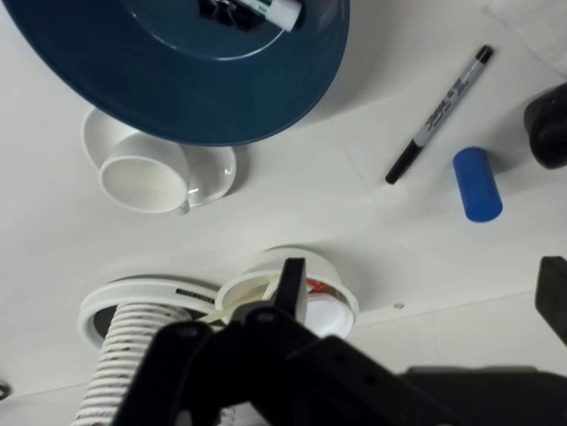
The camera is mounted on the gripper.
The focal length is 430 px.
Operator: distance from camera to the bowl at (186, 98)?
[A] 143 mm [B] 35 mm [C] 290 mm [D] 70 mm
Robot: [C]
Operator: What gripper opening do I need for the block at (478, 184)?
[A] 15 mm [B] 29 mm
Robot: [B]
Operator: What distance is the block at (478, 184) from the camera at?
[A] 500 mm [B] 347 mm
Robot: [B]
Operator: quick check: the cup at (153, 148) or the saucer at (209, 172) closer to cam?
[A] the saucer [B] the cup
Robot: [B]
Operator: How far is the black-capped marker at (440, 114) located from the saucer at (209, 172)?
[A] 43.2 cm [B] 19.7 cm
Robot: [B]
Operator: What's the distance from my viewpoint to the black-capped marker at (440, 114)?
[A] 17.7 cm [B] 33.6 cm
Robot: [B]
